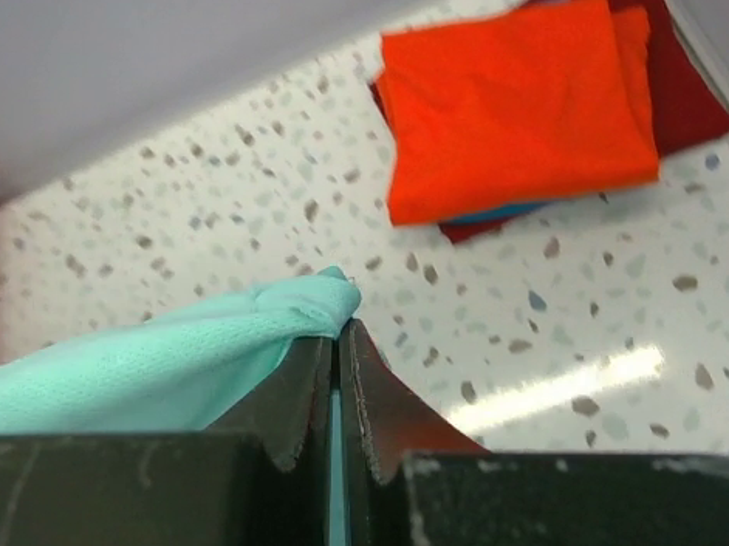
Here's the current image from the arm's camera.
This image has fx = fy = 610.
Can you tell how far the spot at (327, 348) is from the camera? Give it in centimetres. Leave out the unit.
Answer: 12
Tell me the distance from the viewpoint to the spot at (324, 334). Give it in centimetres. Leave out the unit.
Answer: 13
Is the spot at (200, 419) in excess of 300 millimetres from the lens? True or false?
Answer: false
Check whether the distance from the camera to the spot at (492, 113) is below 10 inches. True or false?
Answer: false
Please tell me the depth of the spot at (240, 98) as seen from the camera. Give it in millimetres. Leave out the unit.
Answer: 757
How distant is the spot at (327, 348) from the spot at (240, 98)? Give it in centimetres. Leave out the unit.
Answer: 69
